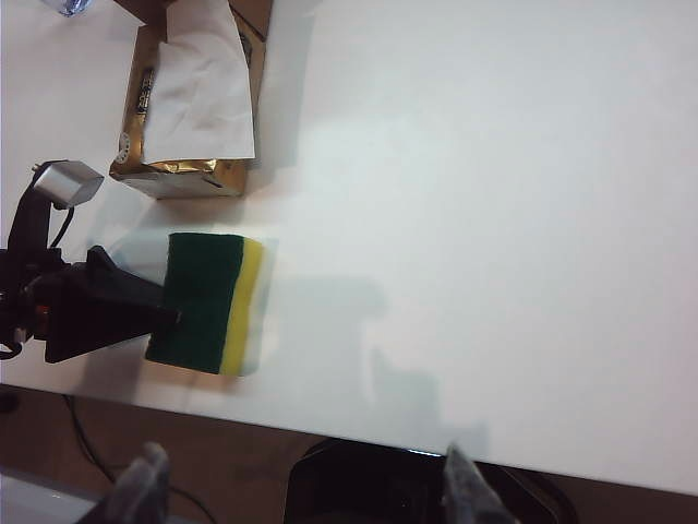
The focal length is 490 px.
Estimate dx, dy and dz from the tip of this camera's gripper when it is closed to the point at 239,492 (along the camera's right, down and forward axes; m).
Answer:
(-0.281, 0.543, 1.149)

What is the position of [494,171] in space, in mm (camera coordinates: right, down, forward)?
(92, -58, 328)

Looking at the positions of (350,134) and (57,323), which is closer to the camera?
(57,323)

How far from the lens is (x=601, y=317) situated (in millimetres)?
287

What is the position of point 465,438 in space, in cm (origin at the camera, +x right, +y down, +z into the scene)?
(6.7, 10.9, 30.4)

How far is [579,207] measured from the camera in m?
0.303

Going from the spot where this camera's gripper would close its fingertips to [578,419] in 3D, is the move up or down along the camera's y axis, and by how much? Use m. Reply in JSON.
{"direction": "down", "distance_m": 0.053}

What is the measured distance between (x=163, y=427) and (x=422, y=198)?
1292 mm

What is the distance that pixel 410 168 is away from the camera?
354mm

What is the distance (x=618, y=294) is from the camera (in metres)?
0.285

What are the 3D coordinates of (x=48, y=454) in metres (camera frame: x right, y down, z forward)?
(-0.957, 0.605, 1.549)

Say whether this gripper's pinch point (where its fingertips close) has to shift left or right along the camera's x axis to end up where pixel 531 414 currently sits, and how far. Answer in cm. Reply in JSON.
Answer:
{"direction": "right", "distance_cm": 11.2}

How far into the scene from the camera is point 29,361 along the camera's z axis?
48.0 cm

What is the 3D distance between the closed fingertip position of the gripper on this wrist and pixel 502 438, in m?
0.232

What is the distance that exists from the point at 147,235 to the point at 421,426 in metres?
0.294

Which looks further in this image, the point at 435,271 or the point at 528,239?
the point at 435,271

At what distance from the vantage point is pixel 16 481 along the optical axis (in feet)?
1.526

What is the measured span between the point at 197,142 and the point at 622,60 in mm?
293

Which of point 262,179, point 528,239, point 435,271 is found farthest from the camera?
point 262,179

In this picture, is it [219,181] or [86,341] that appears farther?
[219,181]

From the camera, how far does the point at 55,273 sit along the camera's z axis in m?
0.335

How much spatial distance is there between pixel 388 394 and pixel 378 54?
254 millimetres

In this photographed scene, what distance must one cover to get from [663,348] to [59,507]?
489mm

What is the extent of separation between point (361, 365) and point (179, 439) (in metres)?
1.193

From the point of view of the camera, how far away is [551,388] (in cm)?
29.0

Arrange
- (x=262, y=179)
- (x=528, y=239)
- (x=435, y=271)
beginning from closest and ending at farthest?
(x=528, y=239) < (x=435, y=271) < (x=262, y=179)

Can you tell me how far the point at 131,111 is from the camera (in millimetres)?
392
